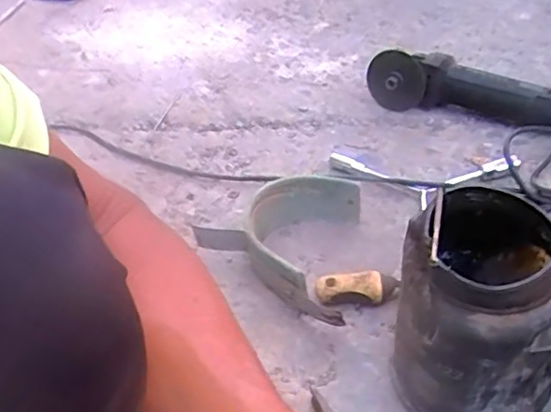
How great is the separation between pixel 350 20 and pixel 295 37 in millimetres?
152

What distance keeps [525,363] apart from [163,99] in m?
0.754

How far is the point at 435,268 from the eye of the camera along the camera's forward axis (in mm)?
436

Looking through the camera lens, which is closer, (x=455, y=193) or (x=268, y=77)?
(x=455, y=193)

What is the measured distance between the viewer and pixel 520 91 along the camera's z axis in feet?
2.823

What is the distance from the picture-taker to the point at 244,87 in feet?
3.506

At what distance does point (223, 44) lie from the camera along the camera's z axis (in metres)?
1.183

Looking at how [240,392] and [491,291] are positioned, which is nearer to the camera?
[240,392]

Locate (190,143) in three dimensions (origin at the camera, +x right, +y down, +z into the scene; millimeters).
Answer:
(-126, -93, 927)

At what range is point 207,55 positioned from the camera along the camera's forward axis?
3.772 ft

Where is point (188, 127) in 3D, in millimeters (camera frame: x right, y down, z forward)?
(-133, -120, 957)

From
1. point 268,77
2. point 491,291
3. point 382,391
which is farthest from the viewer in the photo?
point 268,77

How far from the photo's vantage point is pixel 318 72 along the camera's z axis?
42.15 inches

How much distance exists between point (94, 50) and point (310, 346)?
2.844 feet

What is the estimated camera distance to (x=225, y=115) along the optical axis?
3.235 ft

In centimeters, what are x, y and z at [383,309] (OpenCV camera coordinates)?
(11.0, 10.6, 63.1)

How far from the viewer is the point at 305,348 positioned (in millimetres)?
608

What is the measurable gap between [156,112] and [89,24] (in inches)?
17.26

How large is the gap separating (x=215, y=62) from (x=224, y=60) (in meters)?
0.017

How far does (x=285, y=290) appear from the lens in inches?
24.82

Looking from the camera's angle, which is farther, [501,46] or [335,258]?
[501,46]

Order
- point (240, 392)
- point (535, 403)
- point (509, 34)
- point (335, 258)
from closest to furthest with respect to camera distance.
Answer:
point (240, 392)
point (535, 403)
point (335, 258)
point (509, 34)

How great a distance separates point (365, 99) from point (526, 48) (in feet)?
1.147
